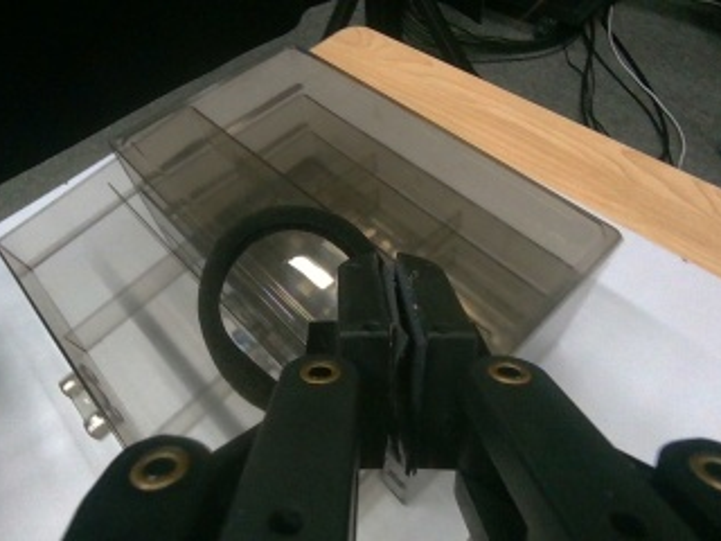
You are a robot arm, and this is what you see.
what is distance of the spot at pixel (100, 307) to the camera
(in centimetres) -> 33.1 centimetres.
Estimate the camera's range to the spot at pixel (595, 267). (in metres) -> 0.206 metres.
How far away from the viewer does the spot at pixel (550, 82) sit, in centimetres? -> 142.4 centimetres.
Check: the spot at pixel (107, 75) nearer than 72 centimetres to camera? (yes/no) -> No.
